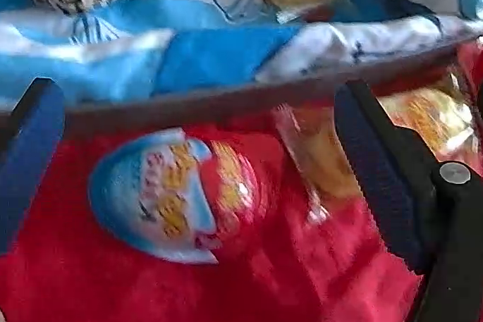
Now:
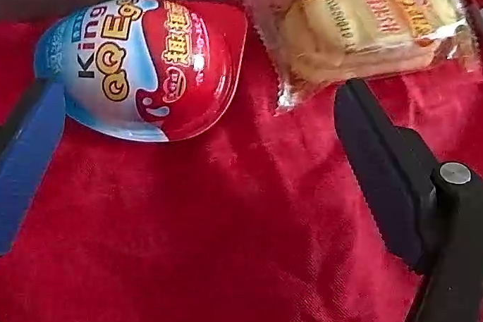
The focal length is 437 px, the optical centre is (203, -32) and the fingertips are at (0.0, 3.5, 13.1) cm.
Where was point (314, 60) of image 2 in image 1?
[341, 181]
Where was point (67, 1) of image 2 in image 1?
[114, 132]
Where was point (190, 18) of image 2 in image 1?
[238, 162]
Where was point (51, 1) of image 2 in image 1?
[98, 132]
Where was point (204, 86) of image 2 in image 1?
[253, 221]
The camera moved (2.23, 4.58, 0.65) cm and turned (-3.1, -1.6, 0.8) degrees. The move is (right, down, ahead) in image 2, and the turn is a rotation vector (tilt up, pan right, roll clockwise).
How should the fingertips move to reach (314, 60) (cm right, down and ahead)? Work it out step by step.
Same point in image 1: (341, 181)
Lens distortion: too large to triangulate
Depth by eye: about 15.8 cm
Right of the camera: about 4.2 cm
Down from the camera: about 3.5 cm
From the fingertips = (right, down, depth) - fingertips = (4.2, 3.5, 15.8) - (0.0, 3.5, 13.1) = (4.2, 0.0, 2.7) cm
Between the fingers? no
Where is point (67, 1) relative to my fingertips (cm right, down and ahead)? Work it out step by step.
Same point in image 1: (114, 132)
Lens distortion: too large to triangulate
Depth by eye: about 16.8 cm
Right of the camera: about -5.4 cm
Down from the camera: about 1.3 cm
From the fingertips = (right, down, depth) - fingertips = (-5.4, 1.3, 16.8) - (0.0, 3.5, 13.1) = (-5.4, -2.2, 3.7) cm
Between the fingers? no
